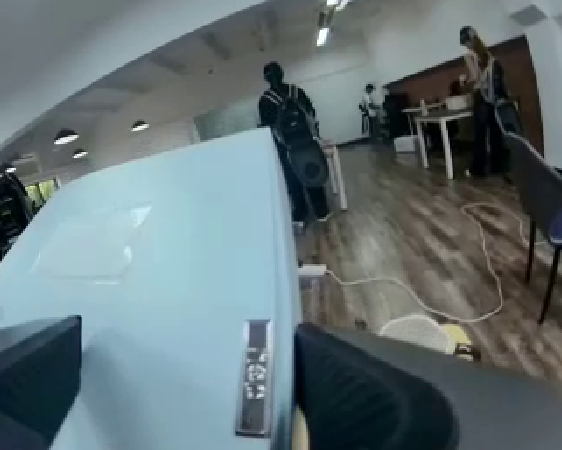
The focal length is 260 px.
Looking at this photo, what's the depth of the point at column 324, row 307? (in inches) 64.9
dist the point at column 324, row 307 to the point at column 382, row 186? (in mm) 2557
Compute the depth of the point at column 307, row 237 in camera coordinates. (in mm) 2643
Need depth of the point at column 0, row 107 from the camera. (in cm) 210.9
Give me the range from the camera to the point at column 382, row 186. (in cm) 372.1
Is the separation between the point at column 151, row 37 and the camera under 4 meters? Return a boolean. True
